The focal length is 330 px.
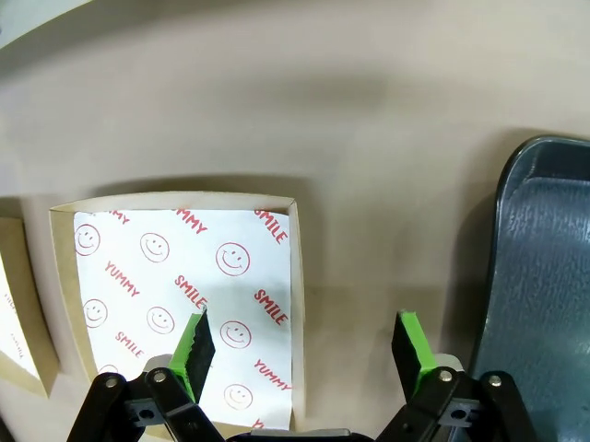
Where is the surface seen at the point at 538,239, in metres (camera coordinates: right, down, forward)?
(0.125, 0.006, 0.140)

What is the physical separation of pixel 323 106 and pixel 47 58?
18.4cm

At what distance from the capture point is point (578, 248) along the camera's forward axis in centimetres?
13.8

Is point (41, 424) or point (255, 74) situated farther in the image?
point (41, 424)

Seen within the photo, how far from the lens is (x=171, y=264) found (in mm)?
168

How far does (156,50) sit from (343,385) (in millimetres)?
211

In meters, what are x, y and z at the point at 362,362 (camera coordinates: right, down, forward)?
(0.036, 0.073, 0.170)

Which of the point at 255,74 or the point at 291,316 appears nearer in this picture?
the point at 255,74

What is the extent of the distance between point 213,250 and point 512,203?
0.150 metres

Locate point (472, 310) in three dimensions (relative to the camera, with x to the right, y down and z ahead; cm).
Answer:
(9.4, 4.4, 15.7)

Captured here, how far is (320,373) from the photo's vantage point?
0.174 meters

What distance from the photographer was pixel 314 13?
0.448 ft

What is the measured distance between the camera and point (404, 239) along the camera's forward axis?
0.506 feet

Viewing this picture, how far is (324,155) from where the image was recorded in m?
0.150

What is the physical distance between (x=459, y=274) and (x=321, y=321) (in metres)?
0.075

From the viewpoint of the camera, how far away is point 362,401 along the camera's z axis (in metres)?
0.176

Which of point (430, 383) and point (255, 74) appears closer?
point (430, 383)

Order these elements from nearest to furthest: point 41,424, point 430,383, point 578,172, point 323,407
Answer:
point 430,383, point 578,172, point 323,407, point 41,424

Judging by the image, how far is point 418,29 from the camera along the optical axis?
13.2 cm

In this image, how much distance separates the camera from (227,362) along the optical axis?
0.583ft

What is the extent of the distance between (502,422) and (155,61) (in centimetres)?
20.6

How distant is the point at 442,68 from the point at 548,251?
0.109m

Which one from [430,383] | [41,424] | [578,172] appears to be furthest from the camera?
[41,424]
